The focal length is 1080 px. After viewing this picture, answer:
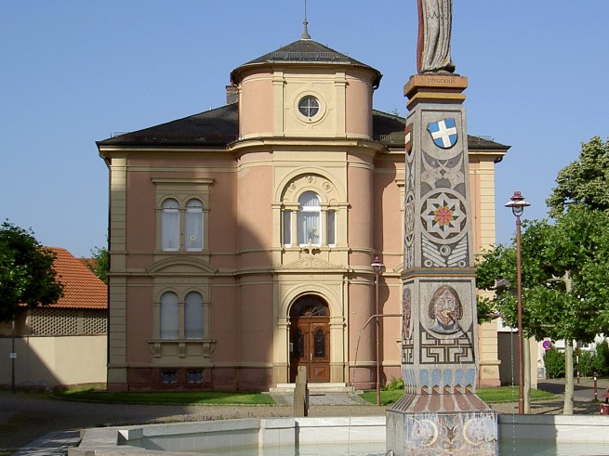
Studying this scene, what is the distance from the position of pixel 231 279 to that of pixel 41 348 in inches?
472

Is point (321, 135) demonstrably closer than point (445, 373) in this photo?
No

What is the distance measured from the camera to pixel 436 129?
1252cm

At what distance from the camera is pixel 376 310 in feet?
138

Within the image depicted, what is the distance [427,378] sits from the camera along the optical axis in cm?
1206

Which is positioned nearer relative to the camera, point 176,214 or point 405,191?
point 405,191

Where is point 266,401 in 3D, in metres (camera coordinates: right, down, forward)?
(-1.34, 6.10, 37.77)

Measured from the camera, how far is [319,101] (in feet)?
140

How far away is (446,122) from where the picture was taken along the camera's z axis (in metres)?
12.6

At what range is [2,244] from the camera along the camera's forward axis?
1187 inches

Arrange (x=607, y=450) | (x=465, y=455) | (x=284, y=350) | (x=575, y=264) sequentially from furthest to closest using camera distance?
1. (x=284, y=350)
2. (x=575, y=264)
3. (x=607, y=450)
4. (x=465, y=455)

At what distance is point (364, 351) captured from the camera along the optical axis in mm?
42258

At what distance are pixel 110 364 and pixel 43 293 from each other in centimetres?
910

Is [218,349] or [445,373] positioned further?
[218,349]

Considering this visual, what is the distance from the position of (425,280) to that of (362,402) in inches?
988

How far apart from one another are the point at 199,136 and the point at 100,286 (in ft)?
51.0

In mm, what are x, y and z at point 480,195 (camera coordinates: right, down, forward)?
(7303, -1354, 44657)

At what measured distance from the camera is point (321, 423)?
635 inches

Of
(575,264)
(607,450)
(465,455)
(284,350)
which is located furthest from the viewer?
(284,350)

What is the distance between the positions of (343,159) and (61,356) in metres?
17.5

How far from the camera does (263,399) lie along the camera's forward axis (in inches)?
1513

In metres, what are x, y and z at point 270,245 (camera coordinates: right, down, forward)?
(-1.34, 0.69, 42.28)

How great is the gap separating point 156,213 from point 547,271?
58.7 feet
